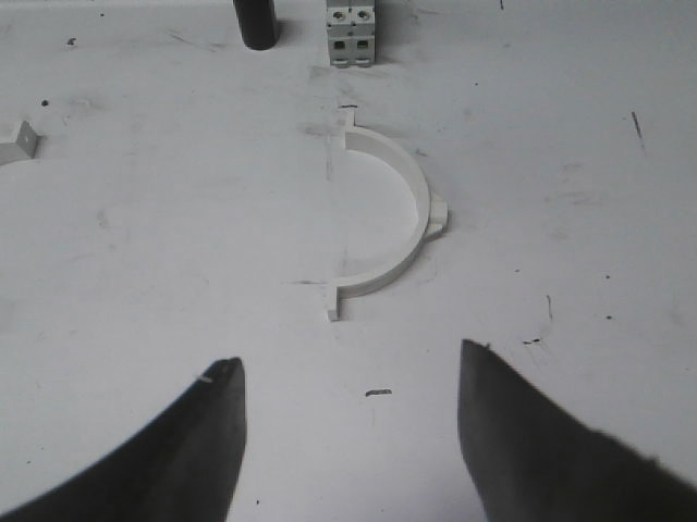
Given the surface at (100, 171) and the surface at (52, 328), the farther one from the lens is the surface at (100, 171).
From the camera, the surface at (149, 51) is more distant than the surface at (132, 374) by 11.7 centimetres.
The direct distance between the surface at (325, 65) and the surface at (646, 255) works out to 26.9 centimetres.
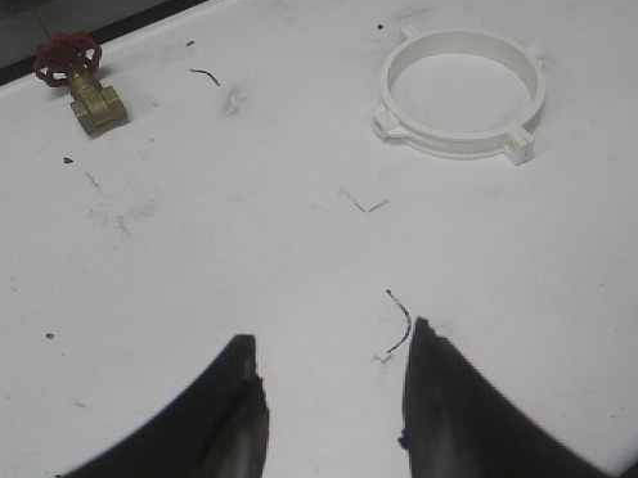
Given the surface at (466, 62) and the surface at (561, 369), the farther one from the lens is the surface at (466, 62).
From the camera, the surface at (165, 1) is more distant than the surface at (385, 260) by 16.2 centimetres.
The direct distance between the surface at (466, 62) and the surface at (494, 419) works out to 44.7 centimetres.
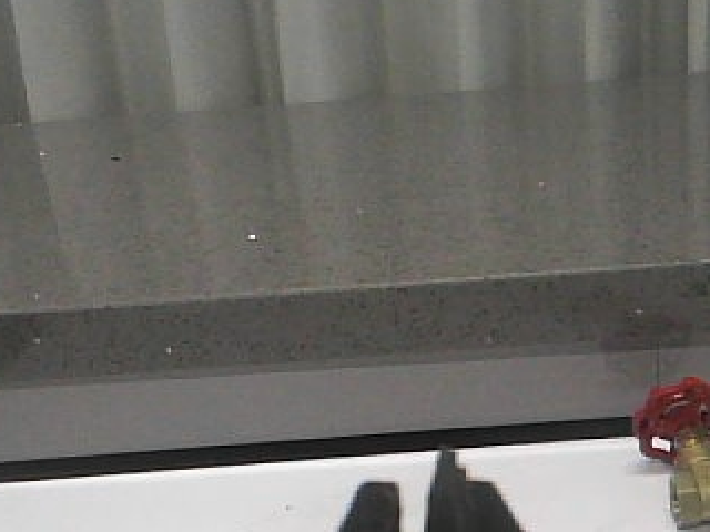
Given the surface at (287, 74) and the surface at (54, 471), the farther one from the lens is the surface at (287, 74).
The direct distance between the surface at (487, 404) and the surface at (642, 373) works out to 8.5 centimetres.
